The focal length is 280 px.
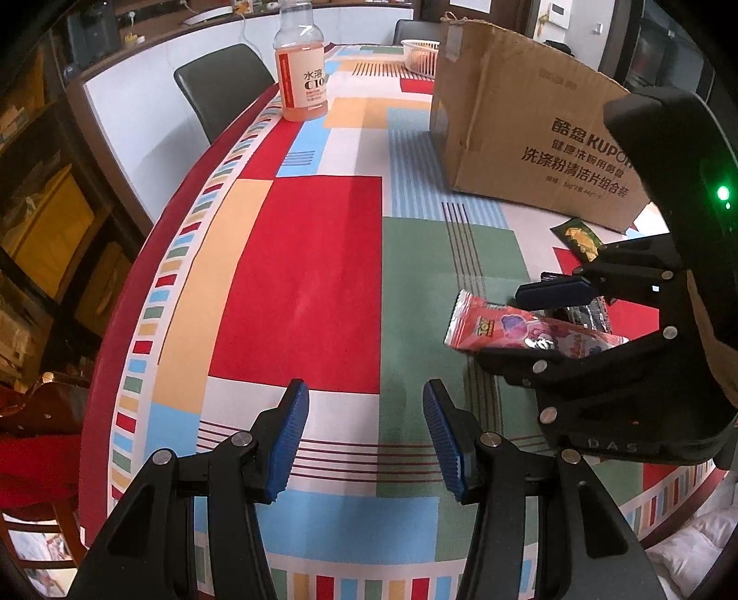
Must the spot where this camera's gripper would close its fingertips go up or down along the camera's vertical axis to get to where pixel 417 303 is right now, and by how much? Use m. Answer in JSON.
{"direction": "up", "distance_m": 0.042}

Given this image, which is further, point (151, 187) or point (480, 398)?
point (151, 187)

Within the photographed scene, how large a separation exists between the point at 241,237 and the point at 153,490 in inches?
7.26

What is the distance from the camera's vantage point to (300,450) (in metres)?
0.131

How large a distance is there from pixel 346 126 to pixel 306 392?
31.2 cm

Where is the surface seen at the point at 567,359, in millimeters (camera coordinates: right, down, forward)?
(86, 19, 98)

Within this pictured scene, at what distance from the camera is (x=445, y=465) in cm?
8.0

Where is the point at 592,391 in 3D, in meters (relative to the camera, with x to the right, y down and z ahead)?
(0.088, 0.030, 0.082)

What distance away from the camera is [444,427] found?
8.6 centimetres

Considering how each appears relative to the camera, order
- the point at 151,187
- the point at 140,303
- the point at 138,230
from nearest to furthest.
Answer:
the point at 140,303 < the point at 151,187 < the point at 138,230

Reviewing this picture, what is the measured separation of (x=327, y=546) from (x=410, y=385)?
0.323 ft

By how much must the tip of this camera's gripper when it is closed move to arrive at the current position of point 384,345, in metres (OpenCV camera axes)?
(0.011, -0.017, 0.028)

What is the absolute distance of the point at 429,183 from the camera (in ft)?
0.763

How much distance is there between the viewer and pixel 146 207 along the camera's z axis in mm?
657

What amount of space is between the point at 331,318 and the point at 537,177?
0.671 feet

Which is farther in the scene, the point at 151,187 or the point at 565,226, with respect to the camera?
the point at 151,187

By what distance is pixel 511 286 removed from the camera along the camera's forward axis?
0.180 m

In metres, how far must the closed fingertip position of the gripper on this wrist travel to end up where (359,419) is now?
0.021

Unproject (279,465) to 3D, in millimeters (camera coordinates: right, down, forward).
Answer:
(-26, 45, 74)

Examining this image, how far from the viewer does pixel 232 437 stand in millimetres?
75

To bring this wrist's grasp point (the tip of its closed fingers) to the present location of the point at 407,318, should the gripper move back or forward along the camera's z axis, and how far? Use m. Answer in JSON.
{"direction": "forward", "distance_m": 0.037}

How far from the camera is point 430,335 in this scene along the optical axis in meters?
0.162

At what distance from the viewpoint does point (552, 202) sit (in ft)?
0.681

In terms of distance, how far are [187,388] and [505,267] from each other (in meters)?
0.227

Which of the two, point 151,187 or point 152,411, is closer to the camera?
point 152,411

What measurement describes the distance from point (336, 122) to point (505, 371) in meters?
0.336

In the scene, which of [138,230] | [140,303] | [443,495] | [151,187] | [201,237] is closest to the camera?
[443,495]
